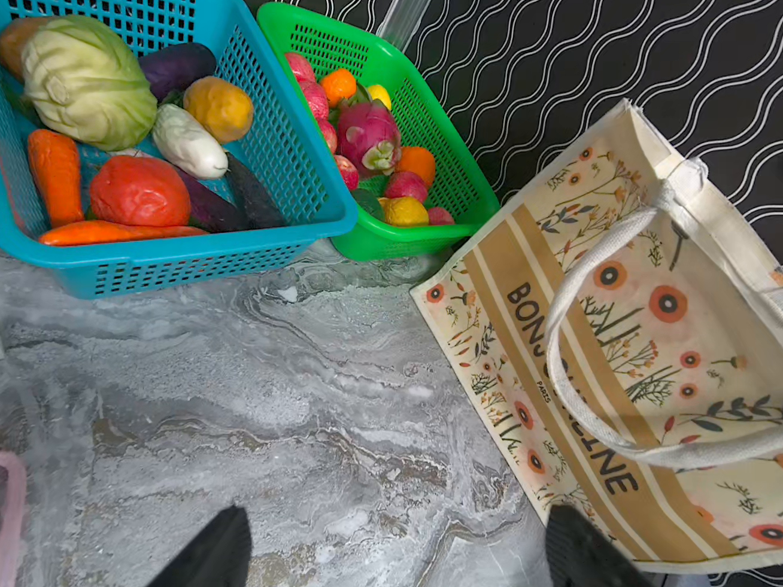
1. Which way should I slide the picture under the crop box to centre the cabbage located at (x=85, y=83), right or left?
Right.
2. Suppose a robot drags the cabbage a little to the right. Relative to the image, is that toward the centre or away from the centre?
Toward the centre.
